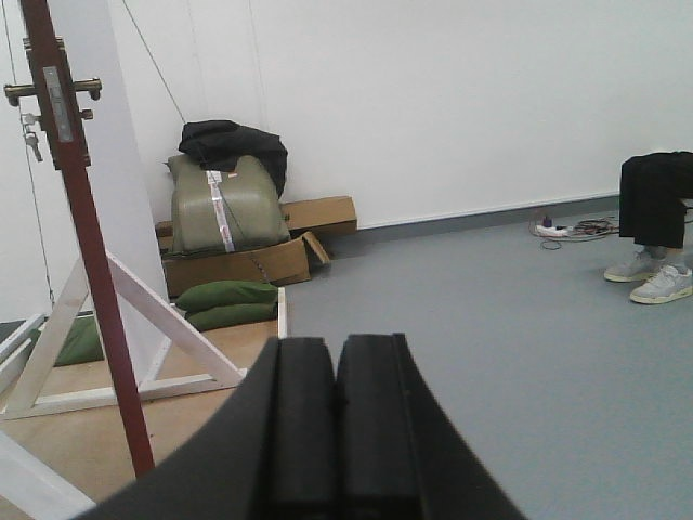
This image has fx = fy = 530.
(1) the depth at the surface at x=208, y=262?
A: 2.8 m B: 4.3 m
Solution: A
(2) the depth at the surface at x=240, y=192?
A: 1.1 m B: 2.8 m C: 1.7 m D: 4.5 m
Solution: B
(3) the depth at the surface at x=191, y=293?
A: 1.6 m B: 2.4 m
Solution: B
(4) the depth at the surface at x=309, y=281?
A: 2.9 m B: 1.3 m C: 1.9 m
Solution: A
(5) the depth at the surface at x=325, y=66?
A: 5.7 m B: 3.2 m
Solution: B
